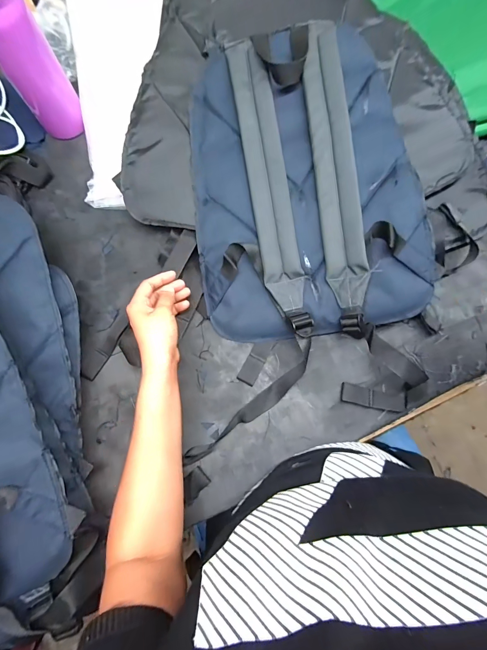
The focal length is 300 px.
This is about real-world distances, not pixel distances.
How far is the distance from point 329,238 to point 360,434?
0.274m

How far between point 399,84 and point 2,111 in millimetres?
675

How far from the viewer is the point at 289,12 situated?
48.3 cm

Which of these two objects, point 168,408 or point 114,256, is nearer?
point 168,408

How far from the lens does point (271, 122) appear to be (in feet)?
1.383

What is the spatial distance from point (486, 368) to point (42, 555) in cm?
59.5

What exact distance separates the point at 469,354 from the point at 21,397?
575 millimetres

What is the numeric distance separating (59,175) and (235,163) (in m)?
0.320

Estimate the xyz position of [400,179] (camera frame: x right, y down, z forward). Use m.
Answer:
(0.216, -0.198, 0.406)

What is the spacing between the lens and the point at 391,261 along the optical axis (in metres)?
0.397

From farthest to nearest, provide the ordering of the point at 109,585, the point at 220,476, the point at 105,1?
the point at 105,1 > the point at 220,476 > the point at 109,585

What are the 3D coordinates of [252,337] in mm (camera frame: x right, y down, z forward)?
(14, 19, 439)

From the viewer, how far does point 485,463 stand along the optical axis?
1122mm

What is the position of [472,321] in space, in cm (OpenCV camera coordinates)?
(34.0, -0.6, 44.0)

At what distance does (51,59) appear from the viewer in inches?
17.50

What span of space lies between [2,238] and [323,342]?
453 millimetres

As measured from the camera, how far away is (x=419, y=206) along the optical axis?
15.57 inches

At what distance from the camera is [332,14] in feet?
1.591

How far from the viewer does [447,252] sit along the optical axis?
1.461ft

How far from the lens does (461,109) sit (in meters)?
0.451

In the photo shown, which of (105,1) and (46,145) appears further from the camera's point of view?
(105,1)

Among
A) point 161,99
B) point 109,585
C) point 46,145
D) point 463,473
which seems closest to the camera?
point 109,585

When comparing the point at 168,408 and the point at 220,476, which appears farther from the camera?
the point at 220,476
